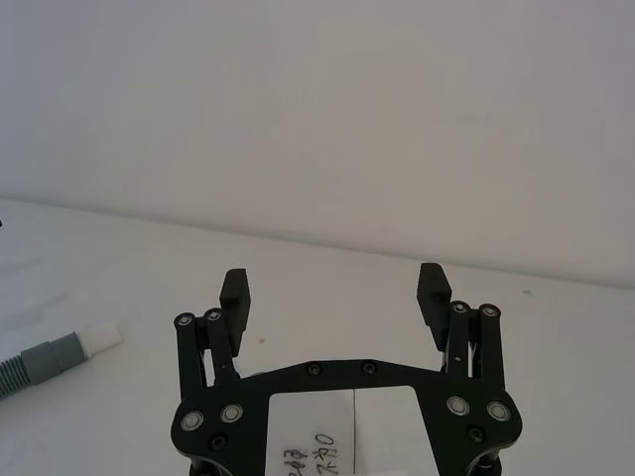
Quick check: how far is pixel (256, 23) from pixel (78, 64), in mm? 240mm.
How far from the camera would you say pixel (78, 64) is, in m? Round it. 0.48m.
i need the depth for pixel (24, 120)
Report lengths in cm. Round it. 54cm.
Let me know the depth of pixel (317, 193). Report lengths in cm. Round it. 50cm.
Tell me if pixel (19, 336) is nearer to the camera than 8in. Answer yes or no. No.
